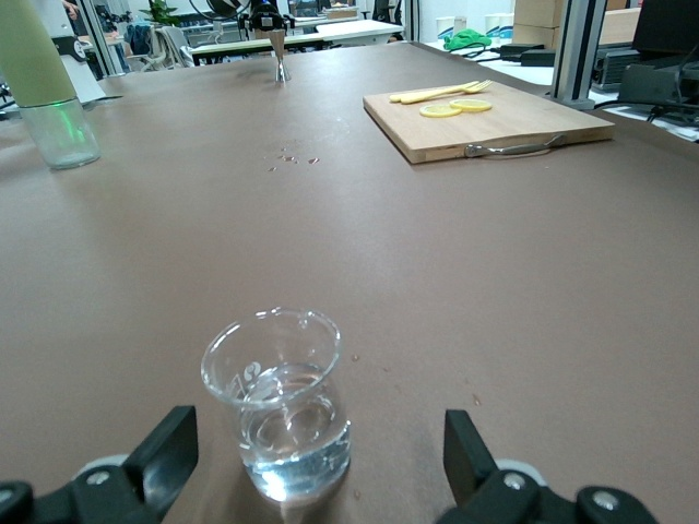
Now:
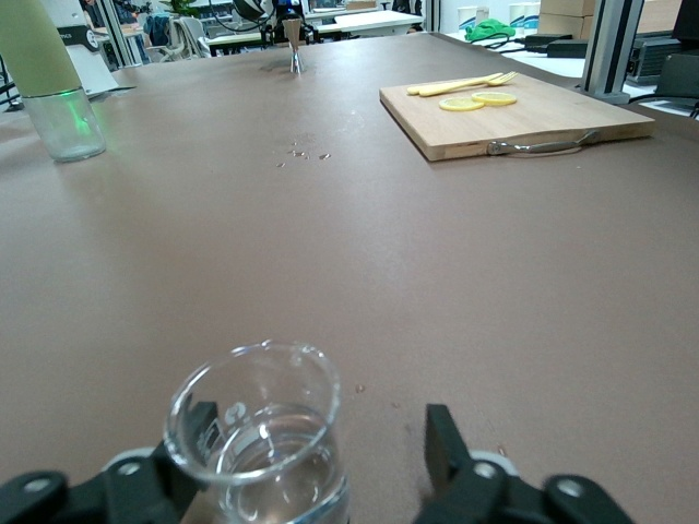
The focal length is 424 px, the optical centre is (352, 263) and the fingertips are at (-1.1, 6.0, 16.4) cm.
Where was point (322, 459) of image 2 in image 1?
[325, 408]
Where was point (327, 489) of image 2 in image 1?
[329, 432]
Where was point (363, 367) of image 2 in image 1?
[357, 340]
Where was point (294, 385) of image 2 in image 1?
[301, 346]
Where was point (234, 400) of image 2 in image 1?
[251, 359]
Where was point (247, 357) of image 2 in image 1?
[261, 322]
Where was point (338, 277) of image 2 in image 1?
[331, 267]
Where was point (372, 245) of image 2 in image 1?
[361, 238]
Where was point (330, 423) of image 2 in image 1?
[331, 368]
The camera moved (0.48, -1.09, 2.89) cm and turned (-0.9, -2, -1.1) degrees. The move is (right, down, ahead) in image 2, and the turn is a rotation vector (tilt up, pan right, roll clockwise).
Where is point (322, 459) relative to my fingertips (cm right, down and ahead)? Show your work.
In image 1: (325, 408)
Lens distortion: small
With the camera's turn undone = (325, 408) rotated by (0.9, 2, 1.1) degrees = (337, 400)
Disparity in y = 400 - 459 = -59 px
Pixels from centre = 400 - 263 = 137 px
Depth = (focal length * move down - pixels from centre * move ahead) / disparity = (424 * (-1.09) - 137 * 2.89) / (-59) = (-462.16 - 395.93) / (-59) = -858.09 / (-59) = 14.5 cm
Right of the camera = (x - centre x) * depth / focal length = (322 - 352) * 14.5 / 424 = -1.0 cm
Down from the camera = (y - centre y) * depth / focal length = (459 - 263) * 14.5 / 424 = 6.7 cm
Offset = (right, down, depth) - fingertips = (-1.0, 6.7, 14.5) - (-1.1, 6.0, 16.4) = (0.1, 0.7, -1.9) cm
Between the fingers? yes
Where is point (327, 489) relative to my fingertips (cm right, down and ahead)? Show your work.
In image 1: (329, 432)
Lens distortion: small
With the camera's turn undone = (329, 432) rotated by (0.9, 2, 1.1) degrees = (341, 424)
Disparity in y = 424 - 489 = -65 px
Pixels from centre = 424 - 263 = 161 px
Depth = (focal length * move down - pixels from centre * move ahead) / disparity = (424 * (-1.09) - 161 * 2.89) / (-65) = (-462.16 - 465.29) / (-65) = -927.45 / (-65) = 14.3 cm
Right of the camera = (x - centre x) * depth / focal length = (327 - 352) * 14.3 / 424 = -0.8 cm
Down from the camera = (y - centre y) * depth / focal length = (489 - 263) * 14.3 / 424 = 7.6 cm
Offset = (right, down, depth) - fingertips = (-0.8, 7.6, 14.3) - (-1.1, 6.0, 16.4) = (0.3, 1.6, -2.1) cm
Between the fingers? maybe
